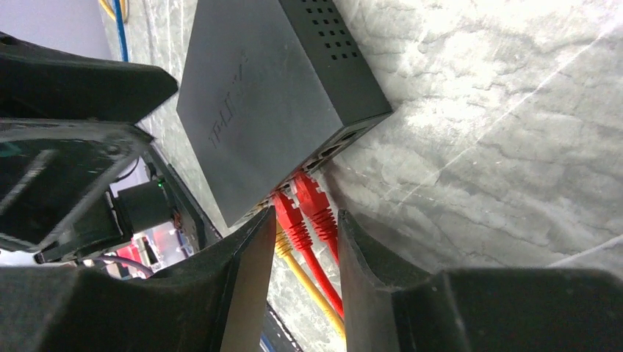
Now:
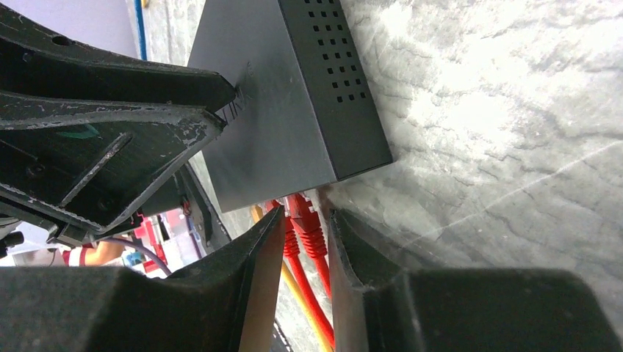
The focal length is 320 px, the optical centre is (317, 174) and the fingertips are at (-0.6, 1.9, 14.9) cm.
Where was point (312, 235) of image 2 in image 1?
[321, 215]
